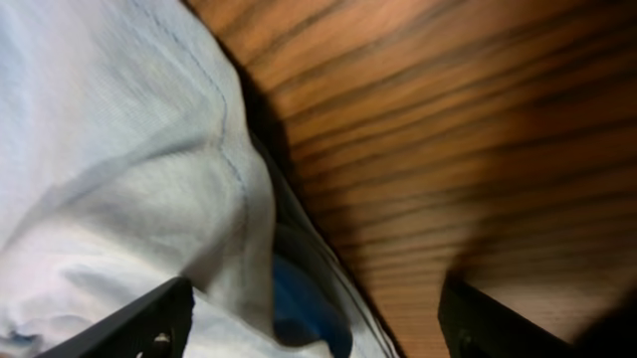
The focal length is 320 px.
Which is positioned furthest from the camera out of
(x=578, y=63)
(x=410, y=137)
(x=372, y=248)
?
(x=372, y=248)

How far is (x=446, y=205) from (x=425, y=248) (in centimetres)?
1.7

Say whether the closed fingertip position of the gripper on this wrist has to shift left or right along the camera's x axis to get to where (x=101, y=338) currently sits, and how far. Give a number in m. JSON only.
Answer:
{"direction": "left", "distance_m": 0.039}

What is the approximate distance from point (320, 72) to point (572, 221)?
0.067m

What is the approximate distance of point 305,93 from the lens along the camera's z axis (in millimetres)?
82

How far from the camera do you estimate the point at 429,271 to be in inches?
3.83

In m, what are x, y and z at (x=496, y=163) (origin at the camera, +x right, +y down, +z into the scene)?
(0.040, -0.003, 0.072)

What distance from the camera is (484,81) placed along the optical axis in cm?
6.4

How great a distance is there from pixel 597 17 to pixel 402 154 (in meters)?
0.042

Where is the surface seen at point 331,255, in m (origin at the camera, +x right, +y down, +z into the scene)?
(0.005, 0.026, 0.108)

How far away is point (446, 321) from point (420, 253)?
0.020 metres

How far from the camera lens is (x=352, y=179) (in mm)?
91

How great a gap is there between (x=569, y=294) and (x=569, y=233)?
0.020m

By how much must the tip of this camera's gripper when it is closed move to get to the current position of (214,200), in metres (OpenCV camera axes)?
(-0.030, -0.028, 0.001)

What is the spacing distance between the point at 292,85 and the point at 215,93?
0.071 ft

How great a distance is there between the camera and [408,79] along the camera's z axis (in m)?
0.070

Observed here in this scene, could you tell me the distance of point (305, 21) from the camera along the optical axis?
7.3 centimetres

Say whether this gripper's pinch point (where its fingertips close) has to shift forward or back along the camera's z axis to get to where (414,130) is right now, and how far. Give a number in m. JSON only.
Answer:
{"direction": "back", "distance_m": 0.019}

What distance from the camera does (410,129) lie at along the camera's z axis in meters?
0.076

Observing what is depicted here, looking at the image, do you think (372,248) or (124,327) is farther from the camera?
(372,248)

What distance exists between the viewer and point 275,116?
90 mm

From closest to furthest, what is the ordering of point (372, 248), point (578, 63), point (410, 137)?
point (578, 63) → point (410, 137) → point (372, 248)

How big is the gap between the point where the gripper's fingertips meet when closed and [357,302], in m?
0.024

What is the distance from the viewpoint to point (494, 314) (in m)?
0.069

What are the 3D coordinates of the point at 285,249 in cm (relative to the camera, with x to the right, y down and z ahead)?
(-1.0, 2.3, 10.5)

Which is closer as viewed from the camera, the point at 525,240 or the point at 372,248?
the point at 525,240

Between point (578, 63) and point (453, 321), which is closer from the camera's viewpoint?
point (578, 63)
